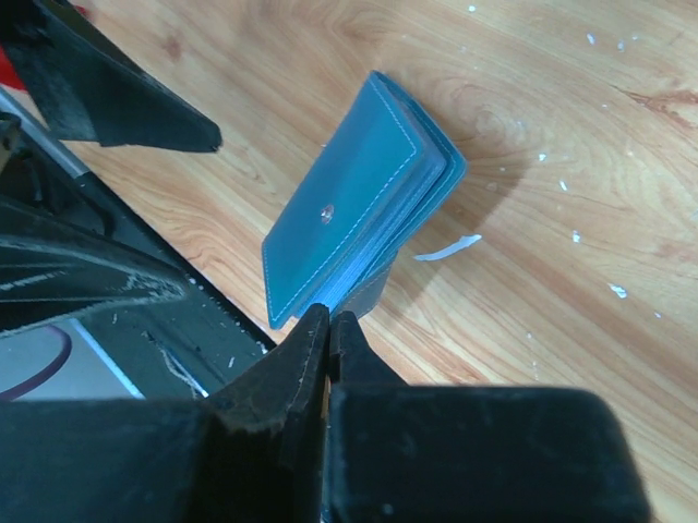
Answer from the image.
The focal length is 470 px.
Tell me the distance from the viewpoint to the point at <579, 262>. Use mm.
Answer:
187
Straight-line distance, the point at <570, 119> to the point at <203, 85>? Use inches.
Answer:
8.0
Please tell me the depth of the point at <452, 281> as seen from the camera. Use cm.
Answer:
21.7
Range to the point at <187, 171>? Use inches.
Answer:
11.7
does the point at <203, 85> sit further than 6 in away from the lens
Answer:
Yes
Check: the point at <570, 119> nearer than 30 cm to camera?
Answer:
Yes
